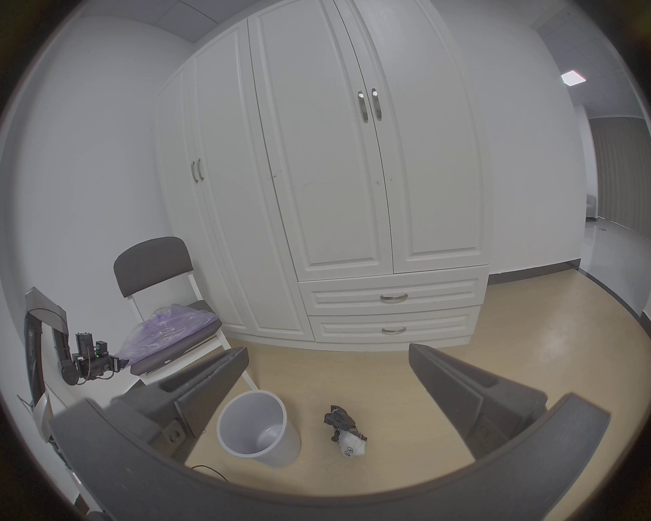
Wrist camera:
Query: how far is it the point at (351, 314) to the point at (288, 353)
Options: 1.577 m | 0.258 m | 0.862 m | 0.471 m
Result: 0.471 m
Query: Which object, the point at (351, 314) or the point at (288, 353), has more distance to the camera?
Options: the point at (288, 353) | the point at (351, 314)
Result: the point at (288, 353)
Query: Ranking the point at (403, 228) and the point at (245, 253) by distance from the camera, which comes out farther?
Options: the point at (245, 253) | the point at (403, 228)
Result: the point at (245, 253)
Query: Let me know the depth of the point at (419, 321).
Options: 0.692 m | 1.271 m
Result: 0.692 m
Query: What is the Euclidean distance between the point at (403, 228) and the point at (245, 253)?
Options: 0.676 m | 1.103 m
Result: 0.676 m
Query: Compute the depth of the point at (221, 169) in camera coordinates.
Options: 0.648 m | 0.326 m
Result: 0.648 m
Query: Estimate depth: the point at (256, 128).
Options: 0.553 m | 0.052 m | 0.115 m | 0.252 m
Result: 0.553 m
